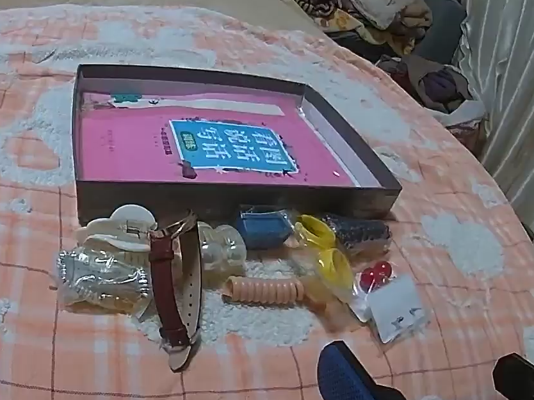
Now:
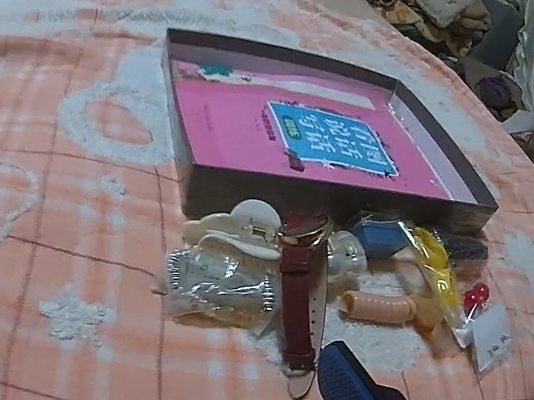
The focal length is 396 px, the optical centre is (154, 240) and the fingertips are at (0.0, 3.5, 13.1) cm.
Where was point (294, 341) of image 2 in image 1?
[167, 320]
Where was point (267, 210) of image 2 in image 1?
[142, 212]
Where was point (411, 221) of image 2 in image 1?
[295, 210]
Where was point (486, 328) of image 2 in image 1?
[387, 302]
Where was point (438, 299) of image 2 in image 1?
[321, 277]
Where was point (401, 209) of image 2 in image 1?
[288, 200]
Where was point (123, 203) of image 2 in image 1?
[28, 219]
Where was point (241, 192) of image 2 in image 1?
[122, 199]
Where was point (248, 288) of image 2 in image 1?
[126, 278]
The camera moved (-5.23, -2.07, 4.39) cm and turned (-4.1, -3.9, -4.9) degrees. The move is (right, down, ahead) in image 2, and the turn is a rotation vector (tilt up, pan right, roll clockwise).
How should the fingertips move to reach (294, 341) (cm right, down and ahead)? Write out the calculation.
In image 1: (167, 320)
Lens distortion: too large to triangulate
Depth by eye ≈ 19.2 cm
Right of the camera ≈ 7.3 cm
Down from the camera ≈ 5.3 cm
From the fingertips = (right, down, depth) − fingertips = (7.3, 5.3, 19.2) − (0.0, 3.5, 13.1) = (7.3, 1.8, 6.1) cm
Is that point where the fingertips would close? no
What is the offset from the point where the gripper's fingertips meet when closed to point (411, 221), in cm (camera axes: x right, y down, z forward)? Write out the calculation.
In image 1: (295, 210)
Lens distortion: too large to triangulate
Depth by eye ≈ 26.4 cm
Right of the camera ≈ 20.3 cm
Down from the camera ≈ -1.5 cm
From the fingertips = (right, down, depth) − fingertips = (20.3, -1.5, 26.4) − (0.0, 3.5, 13.1) = (20.3, -5.0, 13.3) cm
Is that point where the fingertips would close? no
